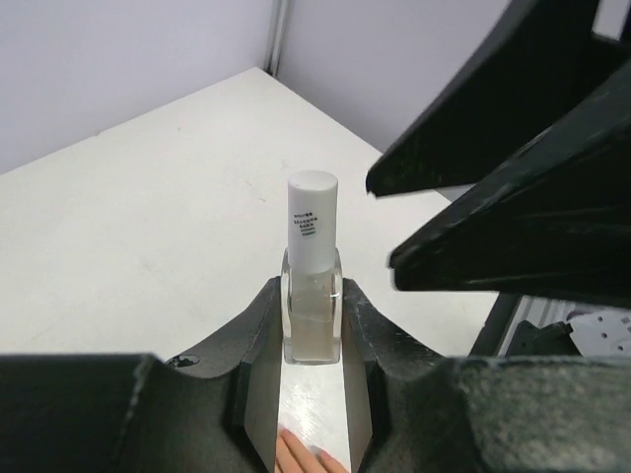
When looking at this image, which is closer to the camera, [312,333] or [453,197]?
[312,333]

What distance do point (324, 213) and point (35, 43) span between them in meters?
0.589

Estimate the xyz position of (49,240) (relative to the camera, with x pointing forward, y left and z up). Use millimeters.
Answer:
(526, 368, 2)

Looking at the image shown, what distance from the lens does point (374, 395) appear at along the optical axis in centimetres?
6.8

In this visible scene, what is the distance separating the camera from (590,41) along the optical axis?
0.128 metres

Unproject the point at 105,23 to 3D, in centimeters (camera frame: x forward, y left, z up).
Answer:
(55.8, 30.9, 32.0)

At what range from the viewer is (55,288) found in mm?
491

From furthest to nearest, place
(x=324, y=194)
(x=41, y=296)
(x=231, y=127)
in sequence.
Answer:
(x=231, y=127) → (x=41, y=296) → (x=324, y=194)

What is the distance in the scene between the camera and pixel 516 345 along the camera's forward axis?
23.71 inches

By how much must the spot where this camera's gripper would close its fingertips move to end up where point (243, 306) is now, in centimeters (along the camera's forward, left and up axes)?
(39.1, 10.3, -7.3)

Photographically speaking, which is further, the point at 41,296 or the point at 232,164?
the point at 232,164

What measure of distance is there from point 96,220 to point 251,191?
24.2 centimetres

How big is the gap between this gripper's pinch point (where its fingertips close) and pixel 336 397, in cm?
39.8

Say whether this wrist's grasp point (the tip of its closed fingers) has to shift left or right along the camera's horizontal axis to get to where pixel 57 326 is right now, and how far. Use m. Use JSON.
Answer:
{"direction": "left", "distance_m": 0.314}

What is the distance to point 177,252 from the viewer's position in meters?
0.565

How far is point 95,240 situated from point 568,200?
0.586 metres

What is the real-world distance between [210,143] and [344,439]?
0.538 metres

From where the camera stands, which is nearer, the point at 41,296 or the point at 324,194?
the point at 324,194

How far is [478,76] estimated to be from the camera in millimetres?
135

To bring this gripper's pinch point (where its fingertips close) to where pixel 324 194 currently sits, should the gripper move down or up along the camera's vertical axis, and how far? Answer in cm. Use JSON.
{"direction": "up", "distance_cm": 3.2}

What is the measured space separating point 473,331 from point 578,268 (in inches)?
21.80

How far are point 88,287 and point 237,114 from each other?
438 mm

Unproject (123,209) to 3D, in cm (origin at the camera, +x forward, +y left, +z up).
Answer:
(58.3, 29.4, 5.0)

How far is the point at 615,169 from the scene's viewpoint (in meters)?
0.085

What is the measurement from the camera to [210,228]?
0.603 metres

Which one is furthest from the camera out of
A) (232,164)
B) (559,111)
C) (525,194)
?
(232,164)

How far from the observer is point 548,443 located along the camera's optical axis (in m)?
0.030
